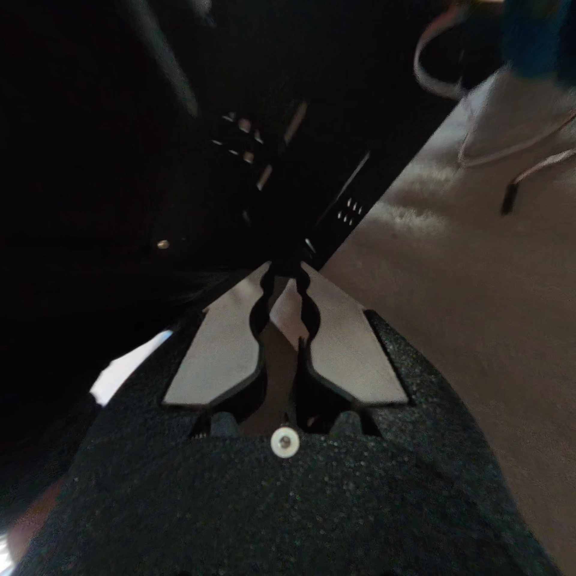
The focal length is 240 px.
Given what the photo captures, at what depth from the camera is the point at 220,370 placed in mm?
72

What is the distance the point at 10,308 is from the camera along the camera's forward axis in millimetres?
173

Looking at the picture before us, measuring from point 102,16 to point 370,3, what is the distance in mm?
87

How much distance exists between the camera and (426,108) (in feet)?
0.378

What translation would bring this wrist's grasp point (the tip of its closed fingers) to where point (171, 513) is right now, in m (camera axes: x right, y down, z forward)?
(-0.019, 0.054, -0.110)

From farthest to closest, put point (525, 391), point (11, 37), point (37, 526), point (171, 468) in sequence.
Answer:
point (37, 526), point (525, 391), point (11, 37), point (171, 468)

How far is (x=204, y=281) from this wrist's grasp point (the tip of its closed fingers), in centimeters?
21.4

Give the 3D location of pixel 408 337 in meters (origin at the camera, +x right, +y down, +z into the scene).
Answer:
(0.070, 0.029, 0.140)

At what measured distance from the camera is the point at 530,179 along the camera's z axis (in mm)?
119

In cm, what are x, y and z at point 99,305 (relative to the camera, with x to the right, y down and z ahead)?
(-18.5, 1.7, 23.7)

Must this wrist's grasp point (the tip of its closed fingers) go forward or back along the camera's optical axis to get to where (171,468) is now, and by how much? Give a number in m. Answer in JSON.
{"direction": "back", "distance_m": 0.105}

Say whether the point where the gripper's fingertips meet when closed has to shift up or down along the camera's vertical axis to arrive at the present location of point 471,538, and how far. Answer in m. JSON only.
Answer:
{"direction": "down", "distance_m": 0.056}

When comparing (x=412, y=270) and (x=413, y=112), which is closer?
(x=413, y=112)

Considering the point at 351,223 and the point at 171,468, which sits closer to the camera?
the point at 171,468

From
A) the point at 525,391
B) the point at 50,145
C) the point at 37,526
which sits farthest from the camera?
the point at 37,526

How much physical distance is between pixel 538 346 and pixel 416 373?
74 millimetres

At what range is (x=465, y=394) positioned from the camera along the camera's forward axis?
114 millimetres

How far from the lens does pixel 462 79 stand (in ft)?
0.364

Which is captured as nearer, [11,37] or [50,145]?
[11,37]

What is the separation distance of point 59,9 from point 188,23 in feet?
0.192

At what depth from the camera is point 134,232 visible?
189 millimetres

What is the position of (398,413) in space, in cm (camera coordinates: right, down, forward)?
(2.8, 3.2, 6.1)

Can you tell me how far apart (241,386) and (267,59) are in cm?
10.8

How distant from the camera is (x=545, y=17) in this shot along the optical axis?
7.7cm

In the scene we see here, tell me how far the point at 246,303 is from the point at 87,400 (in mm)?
281

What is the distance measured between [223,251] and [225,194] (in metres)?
0.035

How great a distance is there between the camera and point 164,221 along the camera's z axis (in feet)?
0.351
